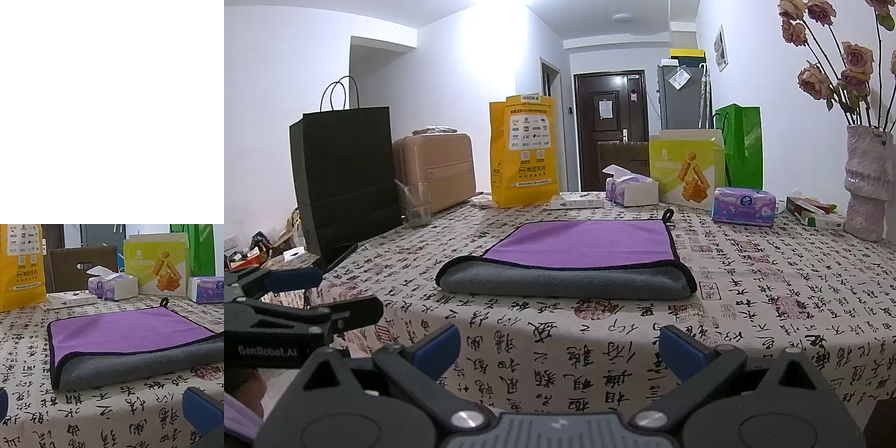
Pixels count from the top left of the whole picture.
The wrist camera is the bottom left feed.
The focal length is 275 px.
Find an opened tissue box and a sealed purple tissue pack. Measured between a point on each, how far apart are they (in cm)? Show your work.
Opened tissue box: pixel (113, 285), depth ≈ 78.4 cm
Sealed purple tissue pack: pixel (216, 290), depth ≈ 68.4 cm
Gap in the image plane ≈ 27.3 cm
Depth gap = 78.4 − 68.4 = 10.0 cm
Total distance = √(gap in the image plane² + depth gap²) = √(27.3² + 10.0²) = 29.1 cm
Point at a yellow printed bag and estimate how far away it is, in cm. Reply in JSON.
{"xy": [13, 261], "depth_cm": 73.0}
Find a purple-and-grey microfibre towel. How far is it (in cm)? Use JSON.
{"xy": [134, 342], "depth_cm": 44.3}
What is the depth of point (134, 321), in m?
0.56
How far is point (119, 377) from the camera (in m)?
0.32
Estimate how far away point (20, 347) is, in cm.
46.0
